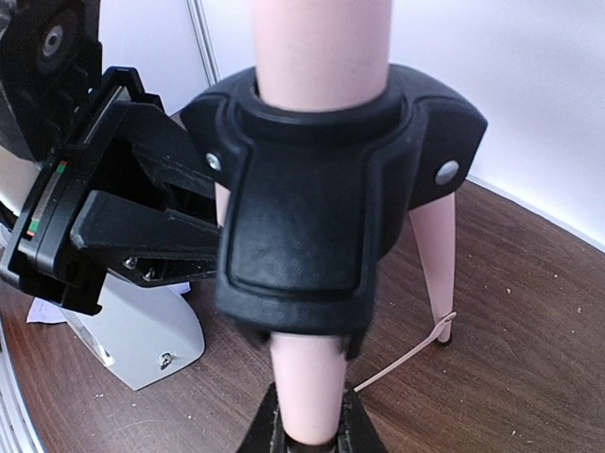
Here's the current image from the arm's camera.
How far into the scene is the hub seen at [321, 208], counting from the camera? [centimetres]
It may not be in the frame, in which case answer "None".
3.9 centimeters

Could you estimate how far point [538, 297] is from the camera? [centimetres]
32.5 centimeters

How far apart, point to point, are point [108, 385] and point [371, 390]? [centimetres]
30.6 centimeters

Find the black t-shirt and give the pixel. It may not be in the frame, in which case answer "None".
None

